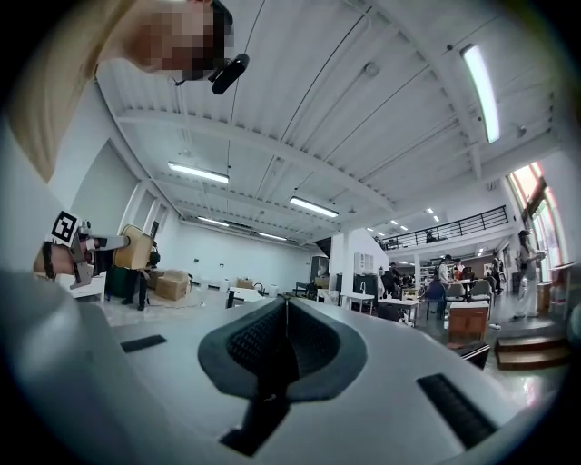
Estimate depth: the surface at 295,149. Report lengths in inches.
~73.8 in
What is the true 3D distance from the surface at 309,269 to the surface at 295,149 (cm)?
~449.6 cm
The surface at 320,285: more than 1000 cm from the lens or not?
No
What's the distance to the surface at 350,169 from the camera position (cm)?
~210.3 cm
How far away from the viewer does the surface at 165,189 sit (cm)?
~329.4 cm
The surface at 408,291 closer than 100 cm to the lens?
No
